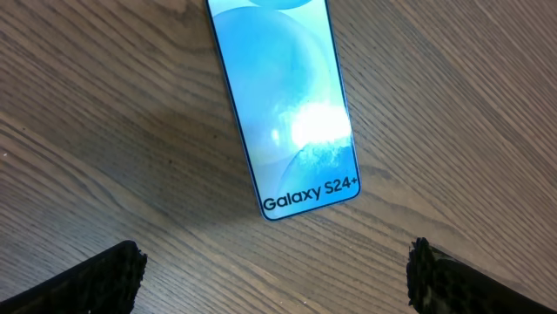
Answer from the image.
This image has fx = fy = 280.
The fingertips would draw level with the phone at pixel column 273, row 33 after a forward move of 0.13 m.
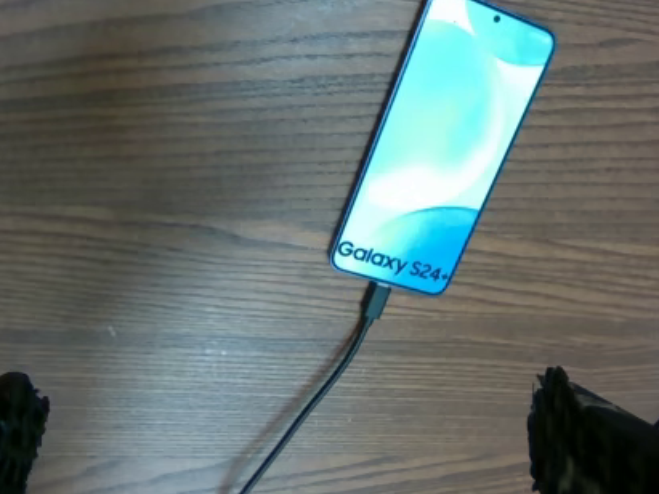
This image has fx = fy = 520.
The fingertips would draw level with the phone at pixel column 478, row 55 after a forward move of 0.21 m.
